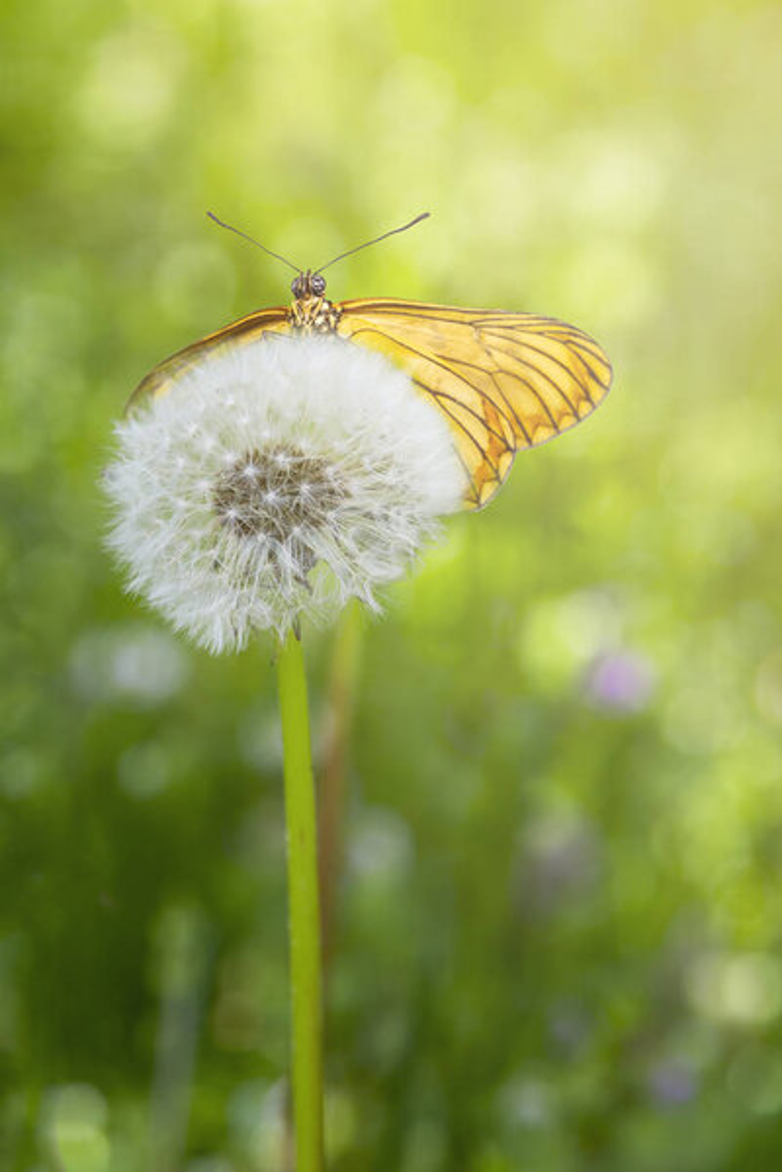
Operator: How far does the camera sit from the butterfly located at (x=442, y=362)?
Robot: 20.0 centimetres
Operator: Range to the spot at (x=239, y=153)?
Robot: 28.8 centimetres
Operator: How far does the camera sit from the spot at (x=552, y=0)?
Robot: 29.4 centimetres
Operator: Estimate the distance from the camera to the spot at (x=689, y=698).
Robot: 29.4 centimetres
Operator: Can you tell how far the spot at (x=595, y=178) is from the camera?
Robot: 28.7 centimetres
